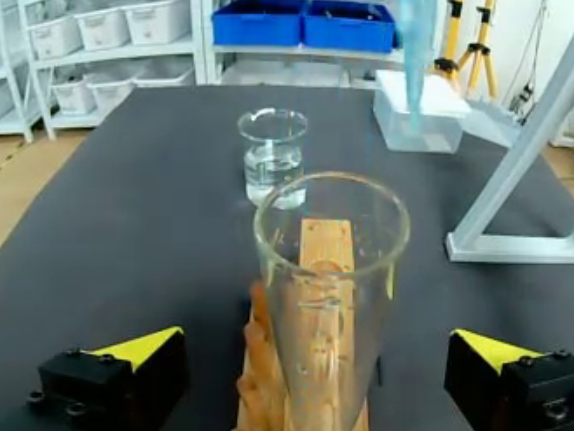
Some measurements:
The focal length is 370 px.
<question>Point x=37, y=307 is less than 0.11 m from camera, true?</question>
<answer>no</answer>
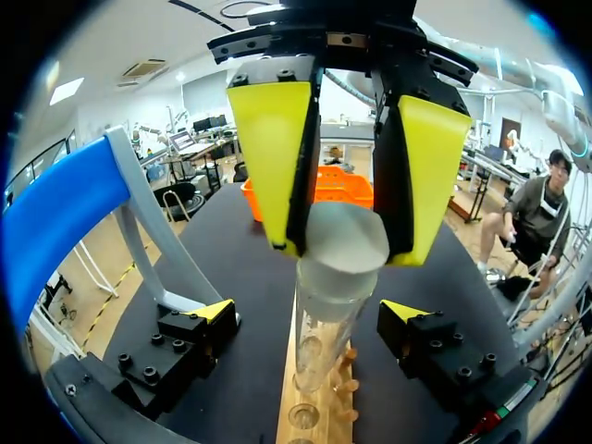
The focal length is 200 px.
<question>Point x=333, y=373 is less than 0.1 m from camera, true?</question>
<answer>no</answer>
